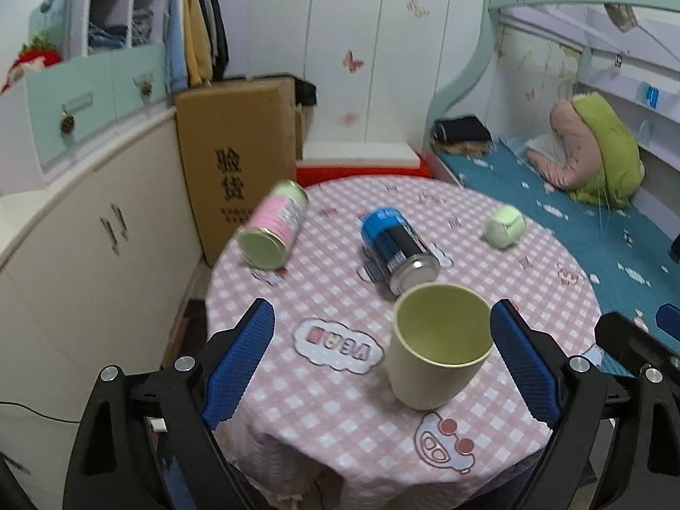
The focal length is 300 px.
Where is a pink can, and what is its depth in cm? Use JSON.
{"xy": [275, 231], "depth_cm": 35.3}
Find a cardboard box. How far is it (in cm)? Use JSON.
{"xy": [236, 160], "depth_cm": 104.7}
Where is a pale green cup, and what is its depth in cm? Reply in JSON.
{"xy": [438, 350], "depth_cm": 25.0}
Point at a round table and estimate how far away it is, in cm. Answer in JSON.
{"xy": [538, 296], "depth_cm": 37.0}
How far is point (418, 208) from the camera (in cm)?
55.0
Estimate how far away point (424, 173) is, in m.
1.623
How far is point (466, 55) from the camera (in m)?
1.621
